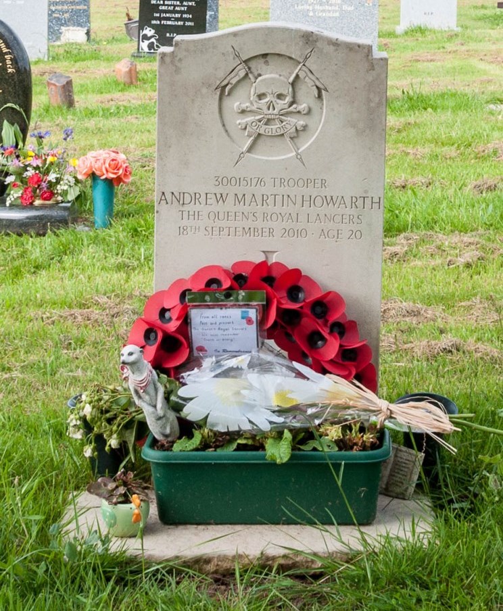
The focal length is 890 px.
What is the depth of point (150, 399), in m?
2.590
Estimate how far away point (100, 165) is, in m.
6.047
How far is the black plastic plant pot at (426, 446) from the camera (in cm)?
290.0
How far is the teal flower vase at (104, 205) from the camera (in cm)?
617.2
